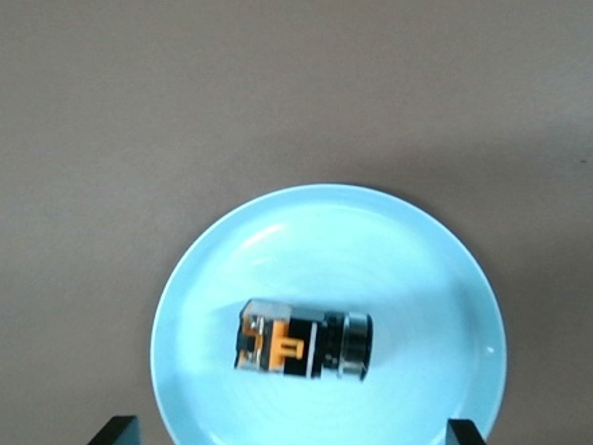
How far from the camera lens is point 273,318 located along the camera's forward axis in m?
0.25

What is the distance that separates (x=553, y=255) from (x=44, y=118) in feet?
0.93

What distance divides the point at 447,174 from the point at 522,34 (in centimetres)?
8.1

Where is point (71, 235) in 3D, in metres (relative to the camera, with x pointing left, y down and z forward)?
(0.123, 0.007, 0.290)

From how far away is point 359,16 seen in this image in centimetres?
27.2

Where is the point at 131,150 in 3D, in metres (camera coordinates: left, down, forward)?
(0.088, -0.038, 0.285)

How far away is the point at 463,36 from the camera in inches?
10.57

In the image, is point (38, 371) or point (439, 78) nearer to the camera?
point (439, 78)

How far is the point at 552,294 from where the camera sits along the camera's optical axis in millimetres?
272

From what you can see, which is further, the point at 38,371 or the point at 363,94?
the point at 38,371

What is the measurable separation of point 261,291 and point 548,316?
0.16 meters

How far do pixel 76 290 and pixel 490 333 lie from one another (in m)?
0.23

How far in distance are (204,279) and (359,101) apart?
0.12 meters

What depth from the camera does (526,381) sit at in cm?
27.6

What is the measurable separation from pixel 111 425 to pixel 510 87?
0.792ft

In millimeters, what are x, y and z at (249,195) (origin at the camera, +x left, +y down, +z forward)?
(25, -14, 282)

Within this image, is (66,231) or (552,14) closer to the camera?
(552,14)

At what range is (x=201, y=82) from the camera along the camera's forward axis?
28.0 centimetres

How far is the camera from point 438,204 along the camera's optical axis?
0.901 ft

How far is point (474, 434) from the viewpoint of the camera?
13.3 centimetres

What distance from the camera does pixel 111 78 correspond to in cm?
28.3
